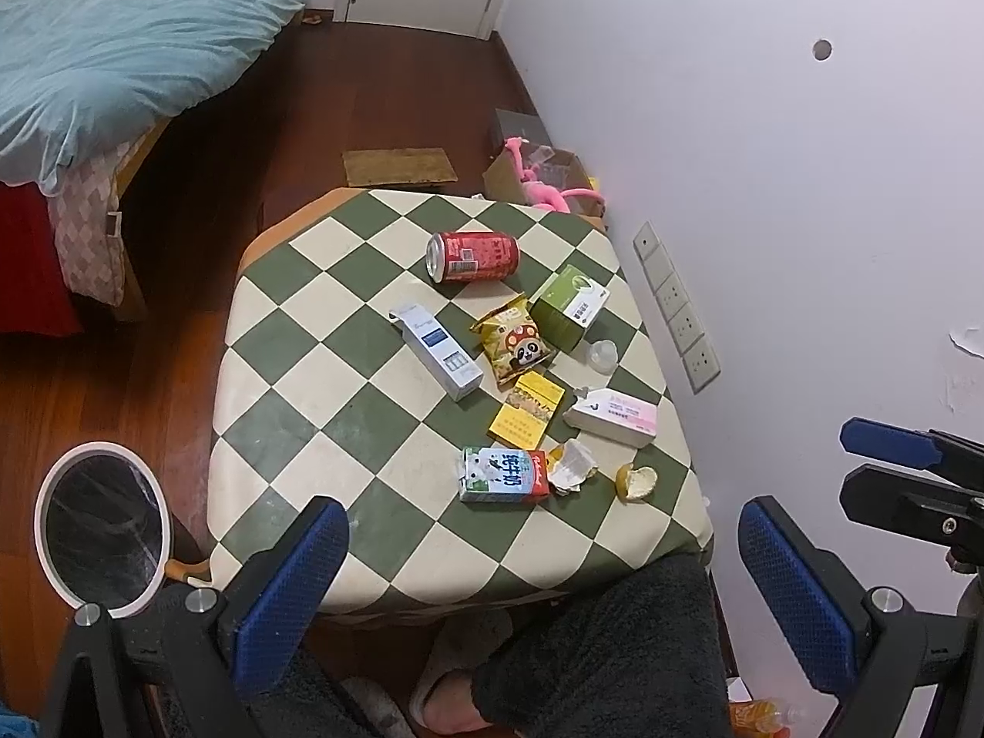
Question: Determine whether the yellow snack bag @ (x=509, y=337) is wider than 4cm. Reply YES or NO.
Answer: YES

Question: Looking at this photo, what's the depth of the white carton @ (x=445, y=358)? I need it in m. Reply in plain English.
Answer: The range from the camera to the white carton @ (x=445, y=358) is 0.515m.

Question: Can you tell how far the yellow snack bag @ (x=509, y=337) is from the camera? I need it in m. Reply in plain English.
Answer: From where the picture was taken, the yellow snack bag @ (x=509, y=337) is about 0.550m away.

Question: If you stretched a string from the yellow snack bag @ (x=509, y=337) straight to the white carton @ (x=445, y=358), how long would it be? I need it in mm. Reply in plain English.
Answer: The straight-line distance between the yellow snack bag @ (x=509, y=337) and the white carton @ (x=445, y=358) is 81mm.

